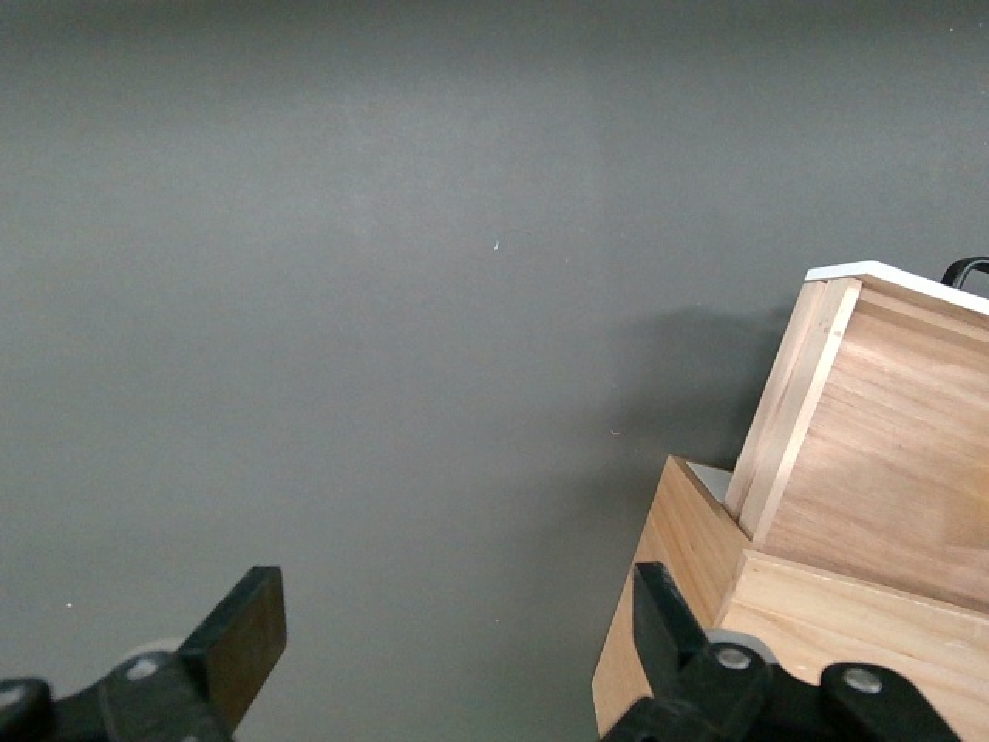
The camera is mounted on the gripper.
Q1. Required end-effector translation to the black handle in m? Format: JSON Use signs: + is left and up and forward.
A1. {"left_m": -0.311, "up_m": 0.113, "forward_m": 0.234}

